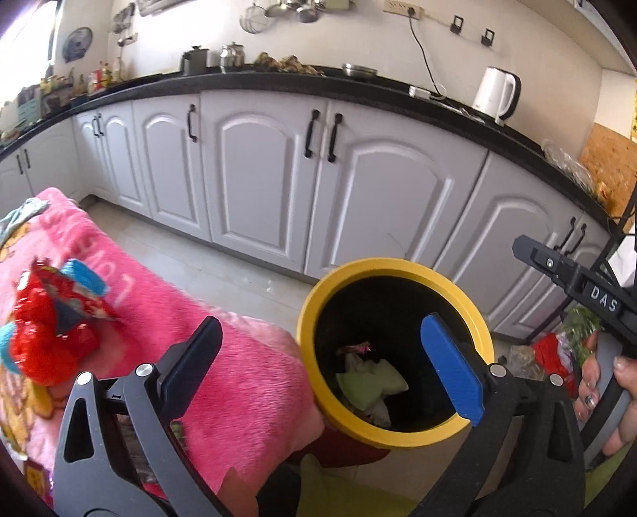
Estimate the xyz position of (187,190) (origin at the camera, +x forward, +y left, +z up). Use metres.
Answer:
(0.805, 0.490, 0.235)

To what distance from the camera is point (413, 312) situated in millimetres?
390

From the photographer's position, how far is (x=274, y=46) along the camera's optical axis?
836 millimetres

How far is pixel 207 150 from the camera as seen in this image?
670mm

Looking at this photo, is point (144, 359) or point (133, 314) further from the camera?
point (133, 314)

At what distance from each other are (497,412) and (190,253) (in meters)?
1.137

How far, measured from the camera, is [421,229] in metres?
0.623

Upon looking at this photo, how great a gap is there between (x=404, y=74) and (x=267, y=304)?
1.094 metres

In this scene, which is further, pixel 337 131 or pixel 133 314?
pixel 337 131

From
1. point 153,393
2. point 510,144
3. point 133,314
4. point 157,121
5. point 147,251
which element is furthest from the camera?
point 147,251

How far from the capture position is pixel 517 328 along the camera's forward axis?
2.341 ft

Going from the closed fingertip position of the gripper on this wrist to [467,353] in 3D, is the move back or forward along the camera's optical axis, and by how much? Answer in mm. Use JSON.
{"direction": "back", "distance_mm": 56}

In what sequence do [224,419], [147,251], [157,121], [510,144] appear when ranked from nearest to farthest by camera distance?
1. [224,419]
2. [510,144]
3. [157,121]
4. [147,251]

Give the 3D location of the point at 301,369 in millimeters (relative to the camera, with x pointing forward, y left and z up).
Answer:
(191, 15, -98)

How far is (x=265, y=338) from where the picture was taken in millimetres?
207

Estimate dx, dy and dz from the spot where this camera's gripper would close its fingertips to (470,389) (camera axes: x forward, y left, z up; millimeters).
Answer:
(-69, -52, -11)

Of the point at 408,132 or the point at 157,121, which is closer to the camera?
the point at 408,132

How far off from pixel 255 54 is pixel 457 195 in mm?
1115

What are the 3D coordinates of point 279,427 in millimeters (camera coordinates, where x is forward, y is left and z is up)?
(146, 29, -129)

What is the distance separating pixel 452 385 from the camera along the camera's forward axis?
0.239 feet

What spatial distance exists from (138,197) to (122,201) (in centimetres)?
22.7

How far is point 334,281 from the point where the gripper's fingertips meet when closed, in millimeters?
200

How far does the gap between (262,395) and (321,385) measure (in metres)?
0.080

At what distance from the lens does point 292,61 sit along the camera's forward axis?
748mm

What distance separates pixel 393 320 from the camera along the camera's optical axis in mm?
417

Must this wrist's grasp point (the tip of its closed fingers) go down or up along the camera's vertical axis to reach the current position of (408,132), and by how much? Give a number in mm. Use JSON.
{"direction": "up", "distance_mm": 308}

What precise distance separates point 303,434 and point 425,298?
0.931 ft
